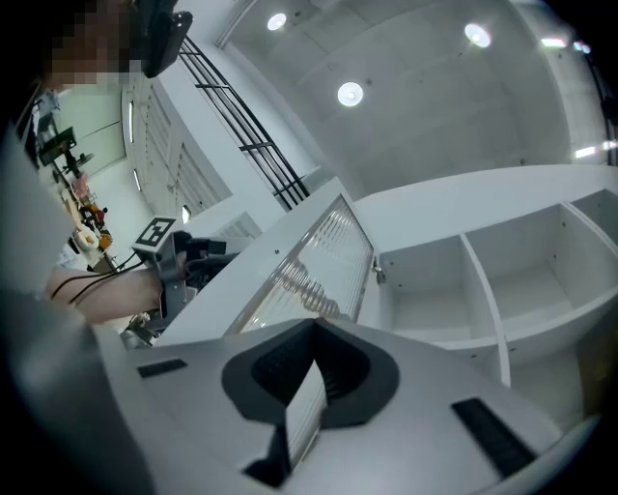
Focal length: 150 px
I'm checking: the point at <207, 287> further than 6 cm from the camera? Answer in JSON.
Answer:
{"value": true}
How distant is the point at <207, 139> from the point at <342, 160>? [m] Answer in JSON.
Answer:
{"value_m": 3.493}
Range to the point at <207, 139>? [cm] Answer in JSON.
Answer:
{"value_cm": 115.1}
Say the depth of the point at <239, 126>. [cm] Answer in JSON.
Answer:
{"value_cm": 170.4}
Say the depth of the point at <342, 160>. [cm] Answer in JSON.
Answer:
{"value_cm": 374.1}
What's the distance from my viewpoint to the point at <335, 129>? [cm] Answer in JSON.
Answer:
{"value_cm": 349.8}
